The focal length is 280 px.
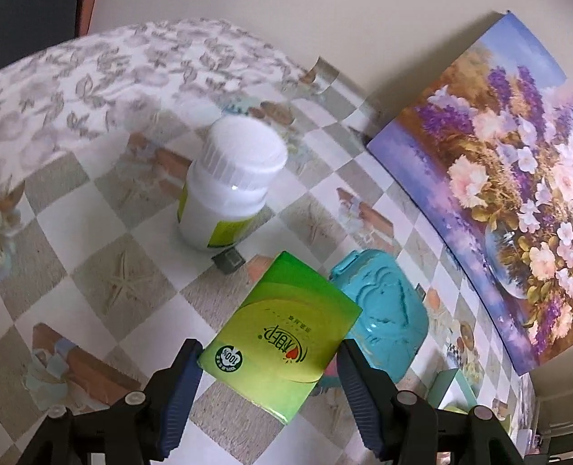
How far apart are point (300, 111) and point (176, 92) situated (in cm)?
18.5

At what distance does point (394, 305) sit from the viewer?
169 millimetres

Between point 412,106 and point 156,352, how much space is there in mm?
456

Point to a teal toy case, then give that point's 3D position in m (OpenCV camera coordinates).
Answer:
[387,311], at (0.065, 0.049, 0.164)

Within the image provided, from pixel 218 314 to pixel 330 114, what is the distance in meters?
0.382

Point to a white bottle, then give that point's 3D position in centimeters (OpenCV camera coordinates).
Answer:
(231,189), at (-3.3, -2.6, 16.3)

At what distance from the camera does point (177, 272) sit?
20.5cm

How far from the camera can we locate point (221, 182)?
0.523 ft

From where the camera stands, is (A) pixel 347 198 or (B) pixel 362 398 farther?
(A) pixel 347 198

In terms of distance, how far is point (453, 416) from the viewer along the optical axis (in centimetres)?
6.1

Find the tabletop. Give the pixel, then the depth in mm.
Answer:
(57, 253), 162 mm

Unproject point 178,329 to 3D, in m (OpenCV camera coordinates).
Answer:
(-0.079, 0.069, 0.183)

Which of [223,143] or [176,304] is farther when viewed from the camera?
[176,304]

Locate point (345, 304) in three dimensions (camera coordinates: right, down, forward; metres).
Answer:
(0.027, 0.032, 0.121)

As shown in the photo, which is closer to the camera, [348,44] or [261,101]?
[261,101]

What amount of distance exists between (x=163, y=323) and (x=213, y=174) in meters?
0.113

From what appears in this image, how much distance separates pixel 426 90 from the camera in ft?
1.157

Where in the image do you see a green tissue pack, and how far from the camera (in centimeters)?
(280, 341), 10.6 centimeters

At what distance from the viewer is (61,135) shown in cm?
20.9

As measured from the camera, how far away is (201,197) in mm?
170

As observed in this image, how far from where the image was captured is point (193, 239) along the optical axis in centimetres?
20.6
